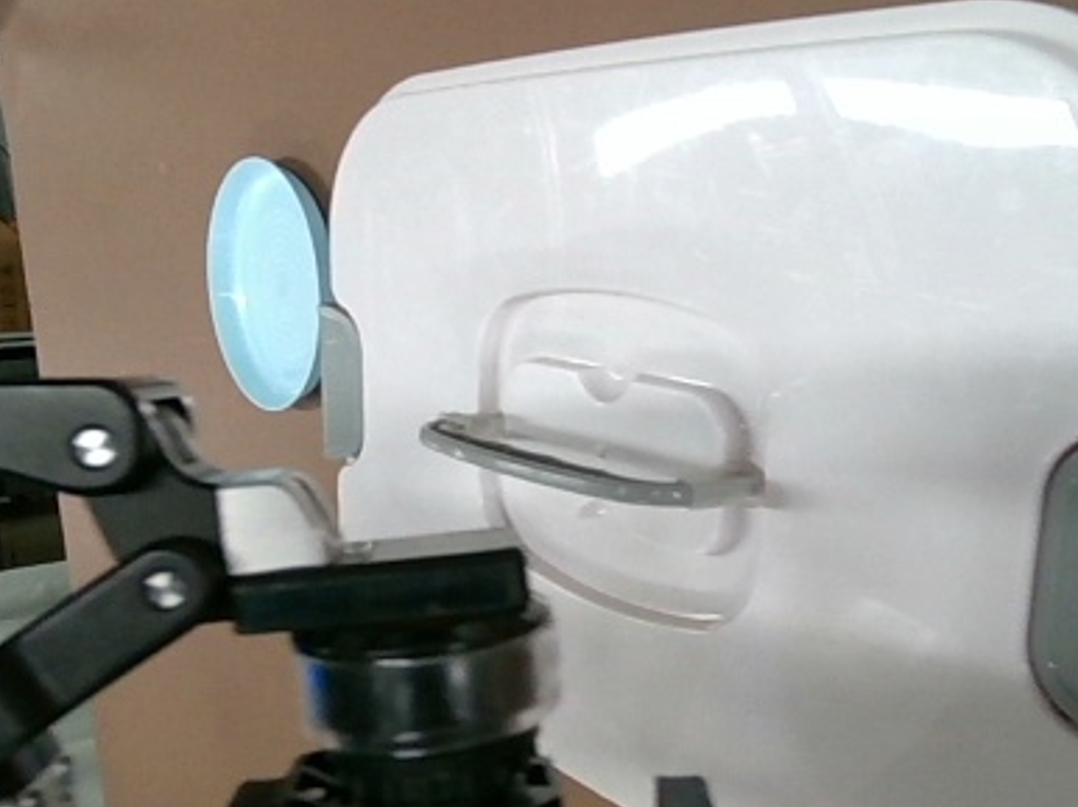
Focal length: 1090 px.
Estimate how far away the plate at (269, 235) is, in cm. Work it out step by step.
Actual size ~ 18.4 cm
Opposite edges: (268, 160), (268, 409)
Size in the image = 409 - 160 = 249 px
Depth = focal length * actual size / size in the image = 1090 * 18.4 / 249 = 80.5 cm
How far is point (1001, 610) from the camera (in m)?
0.239
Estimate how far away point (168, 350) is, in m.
1.019
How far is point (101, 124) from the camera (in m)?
1.075
